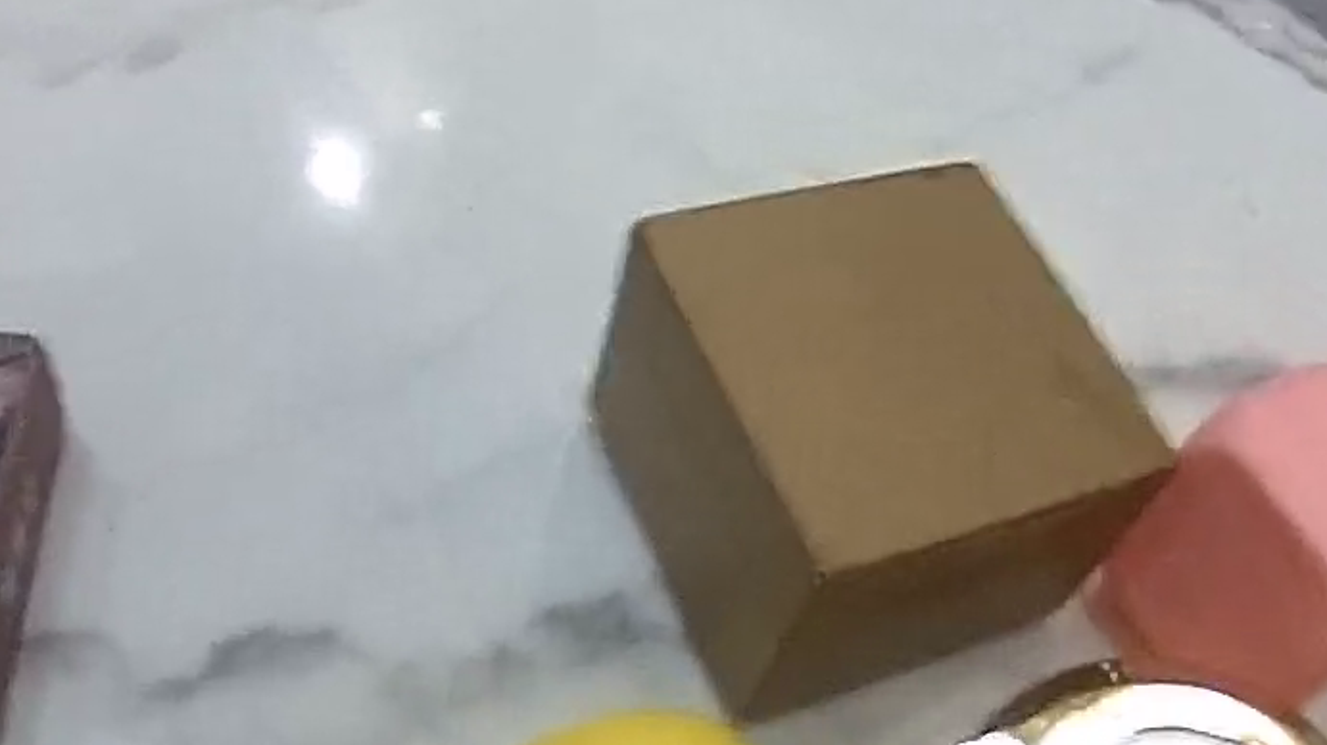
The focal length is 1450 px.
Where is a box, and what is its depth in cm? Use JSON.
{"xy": [874, 444], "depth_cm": 17.7}
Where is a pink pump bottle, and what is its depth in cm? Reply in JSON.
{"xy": [1312, 513], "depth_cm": 18.6}
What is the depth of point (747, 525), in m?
0.18
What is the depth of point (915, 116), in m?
0.28
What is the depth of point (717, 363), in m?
0.18
